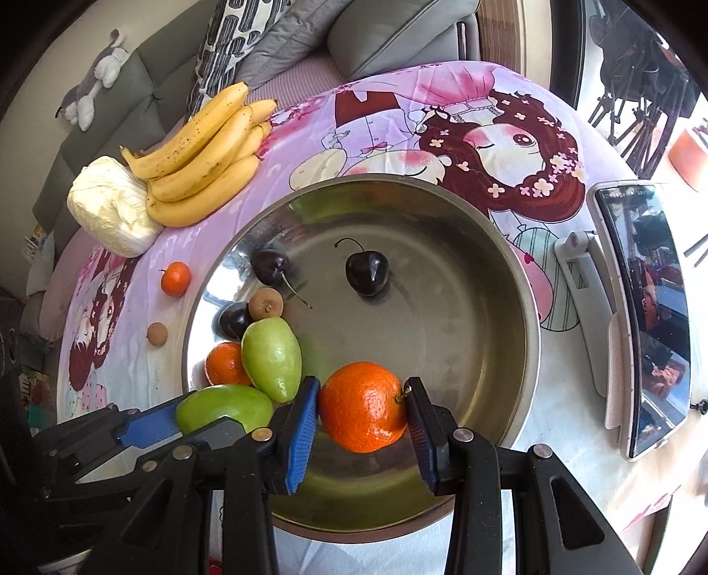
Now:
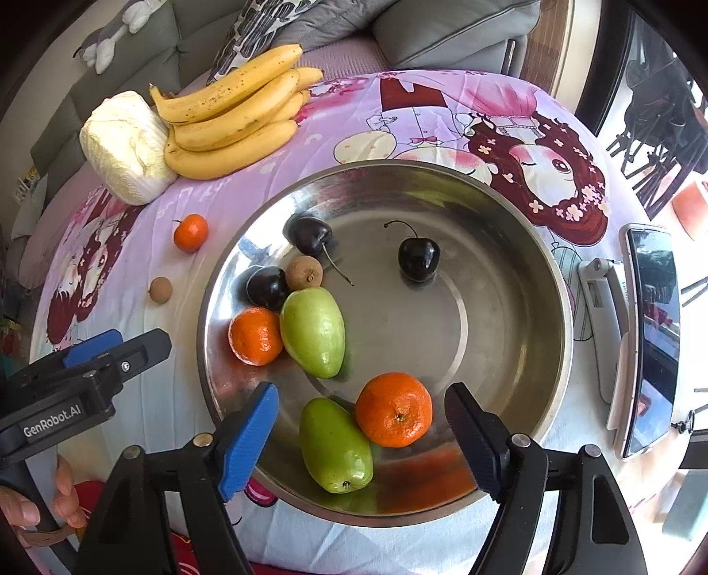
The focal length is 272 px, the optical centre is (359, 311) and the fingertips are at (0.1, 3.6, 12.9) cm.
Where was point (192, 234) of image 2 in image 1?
[175, 281]
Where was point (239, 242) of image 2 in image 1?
[209, 284]
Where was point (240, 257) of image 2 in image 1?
[211, 297]
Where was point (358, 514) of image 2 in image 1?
[333, 530]
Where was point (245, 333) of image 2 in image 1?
[216, 366]
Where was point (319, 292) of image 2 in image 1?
[272, 321]
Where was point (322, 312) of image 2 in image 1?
[273, 340]
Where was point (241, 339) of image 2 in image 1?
[215, 372]
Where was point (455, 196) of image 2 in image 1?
[402, 201]
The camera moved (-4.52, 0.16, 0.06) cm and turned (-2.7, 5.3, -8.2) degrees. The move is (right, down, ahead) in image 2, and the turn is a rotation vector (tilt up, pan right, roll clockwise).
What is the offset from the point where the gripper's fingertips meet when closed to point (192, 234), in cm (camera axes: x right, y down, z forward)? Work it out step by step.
Match in image 1: (175, 281)
Lens distortion: too large to triangulate
Depth by eye ≈ 20.5 cm
Right of the camera ≈ -15.0 cm
Down from the camera ≈ -7.0 cm
Offset = (right, down, depth) - fingertips = (-15.0, -7.0, 20.5) - (0.1, 3.6, 12.9) = (-15.1, -10.6, 7.6) cm
Between the fingers? no
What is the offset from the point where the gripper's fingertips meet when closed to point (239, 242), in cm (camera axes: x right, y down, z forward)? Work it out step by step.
Match in image 1: (209, 284)
Lens distortion: too large to triangulate
Depth by eye ≈ 17.8 cm
Right of the camera ≈ -8.6 cm
Down from the camera ≈ -5.0 cm
Offset = (right, down, depth) - fingertips = (-8.6, -5.0, 17.8) - (0.1, 3.6, 12.9) = (-8.7, -8.6, 4.9) cm
Between the fingers? no
